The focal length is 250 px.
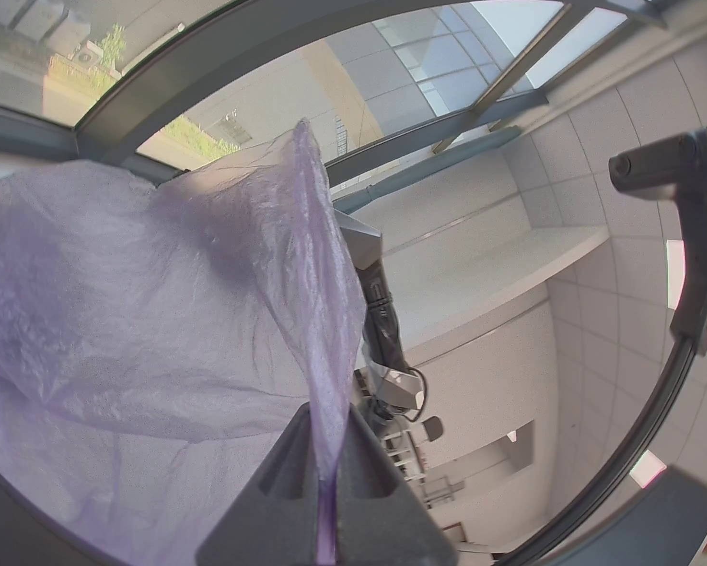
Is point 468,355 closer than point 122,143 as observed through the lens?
No

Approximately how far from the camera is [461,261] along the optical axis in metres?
3.10

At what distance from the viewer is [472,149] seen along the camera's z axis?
8.178 ft

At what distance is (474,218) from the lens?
306.7 centimetres

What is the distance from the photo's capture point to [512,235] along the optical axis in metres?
3.13

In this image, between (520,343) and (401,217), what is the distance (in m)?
2.68

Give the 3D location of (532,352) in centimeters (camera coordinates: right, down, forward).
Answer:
(287.3, 109.9, 352.9)

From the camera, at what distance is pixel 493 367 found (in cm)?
349.1

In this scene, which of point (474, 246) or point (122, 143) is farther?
point (474, 246)

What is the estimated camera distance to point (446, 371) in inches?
134.55

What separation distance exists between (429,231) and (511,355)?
2.33 m

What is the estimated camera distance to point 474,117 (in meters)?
1.76

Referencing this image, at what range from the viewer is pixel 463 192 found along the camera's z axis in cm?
301.2

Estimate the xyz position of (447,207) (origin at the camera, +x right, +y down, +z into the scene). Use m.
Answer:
(1.203, -0.939, 3.027)

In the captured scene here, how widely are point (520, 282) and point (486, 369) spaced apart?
83.11 inches

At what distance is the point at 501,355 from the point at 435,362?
1.12 meters

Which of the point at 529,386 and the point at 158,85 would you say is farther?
the point at 529,386

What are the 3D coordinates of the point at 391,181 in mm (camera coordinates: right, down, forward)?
(419, -1061, 2514)

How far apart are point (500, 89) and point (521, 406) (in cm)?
440.4

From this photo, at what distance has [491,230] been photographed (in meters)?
3.10

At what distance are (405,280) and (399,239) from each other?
0.51 meters
